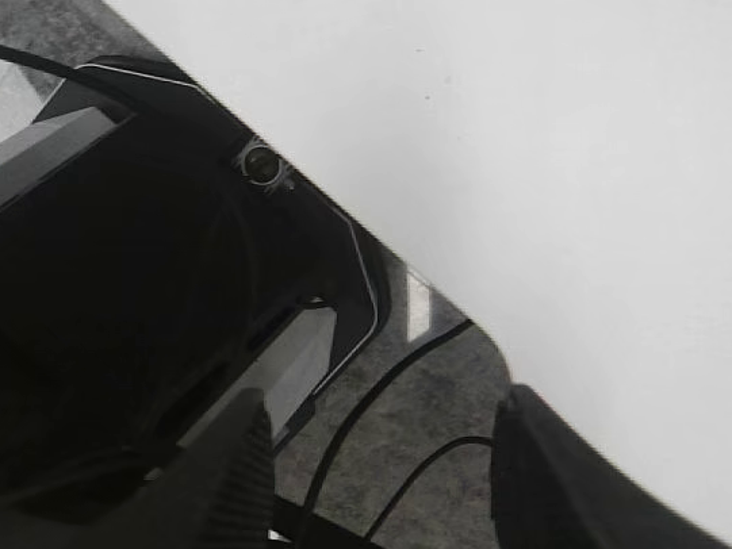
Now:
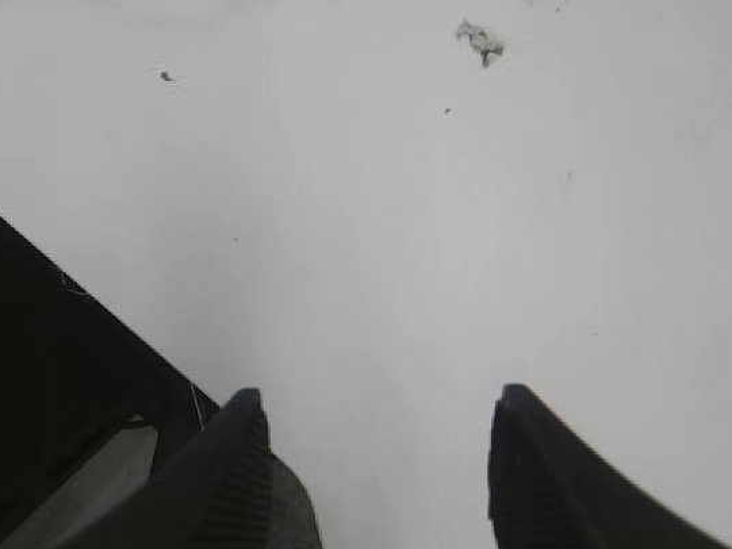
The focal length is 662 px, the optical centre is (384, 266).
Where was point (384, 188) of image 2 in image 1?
[587, 24]
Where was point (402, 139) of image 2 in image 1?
out of view
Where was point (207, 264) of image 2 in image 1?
[395, 124]
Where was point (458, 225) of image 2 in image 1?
[675, 61]
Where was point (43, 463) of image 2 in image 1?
[242, 337]
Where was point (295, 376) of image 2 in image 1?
[490, 240]
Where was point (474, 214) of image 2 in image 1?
[696, 46]
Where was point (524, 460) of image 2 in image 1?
on the gripper
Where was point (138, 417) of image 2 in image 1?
[318, 299]
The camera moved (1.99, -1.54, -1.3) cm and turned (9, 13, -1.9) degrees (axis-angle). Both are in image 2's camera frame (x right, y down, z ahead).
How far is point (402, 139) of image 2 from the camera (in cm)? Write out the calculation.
Match in image 1: out of view, so can't triangulate
Estimated depth: about 30.5 cm
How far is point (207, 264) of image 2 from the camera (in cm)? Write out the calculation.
Match in image 1: (395, 124)
Lens distortion: small
With the camera's turn undone = (395, 124) rotated by (-9, -13, 1.9) degrees = (247, 227)
Parallax in x = 247 - 207 = 40 px
Pixels from centre = 247 - 384 = -137 px
Depth = (focal length * move right - pixels from centre * move ahead) / parallax = (662 * 1.99 - (-137) * (-1.3)) / 40 = (1317.38 - 178.1) / 40 = 1139.28 / 40 = 28.5 cm
